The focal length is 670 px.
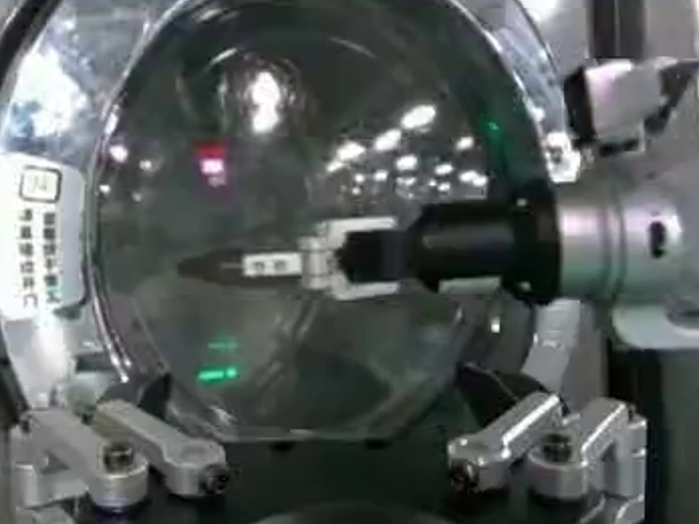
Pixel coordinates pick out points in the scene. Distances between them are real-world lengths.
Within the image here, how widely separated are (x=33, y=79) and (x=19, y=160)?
58 millimetres

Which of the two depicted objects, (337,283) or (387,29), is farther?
(387,29)

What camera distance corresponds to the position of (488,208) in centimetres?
35.2

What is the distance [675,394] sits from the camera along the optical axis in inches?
30.45

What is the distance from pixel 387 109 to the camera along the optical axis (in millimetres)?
586

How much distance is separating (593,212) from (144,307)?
13.21 inches

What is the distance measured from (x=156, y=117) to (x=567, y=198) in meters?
0.322

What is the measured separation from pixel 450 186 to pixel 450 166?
0.72 inches

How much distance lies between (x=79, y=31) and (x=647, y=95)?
1.217 ft

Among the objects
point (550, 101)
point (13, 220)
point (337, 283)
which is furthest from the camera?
point (550, 101)

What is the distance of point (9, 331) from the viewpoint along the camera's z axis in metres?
0.438

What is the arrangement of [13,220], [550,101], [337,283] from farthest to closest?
[550,101], [13,220], [337,283]

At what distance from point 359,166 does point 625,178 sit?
0.275 meters

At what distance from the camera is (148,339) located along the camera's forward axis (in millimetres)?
510

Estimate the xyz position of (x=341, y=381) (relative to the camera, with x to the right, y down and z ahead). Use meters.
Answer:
(-0.009, 0.103, 0.588)

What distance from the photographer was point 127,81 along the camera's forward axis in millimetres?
480

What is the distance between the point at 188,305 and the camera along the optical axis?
534 millimetres

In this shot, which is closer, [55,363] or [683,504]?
[55,363]

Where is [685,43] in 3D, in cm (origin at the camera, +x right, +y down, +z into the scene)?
(37.3, -24.5, 76.3)

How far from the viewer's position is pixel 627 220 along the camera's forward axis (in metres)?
0.334

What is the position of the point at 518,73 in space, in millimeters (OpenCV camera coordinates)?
(150, -168, 599)

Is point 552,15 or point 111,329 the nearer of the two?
point 111,329

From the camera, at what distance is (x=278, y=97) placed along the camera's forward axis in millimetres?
558
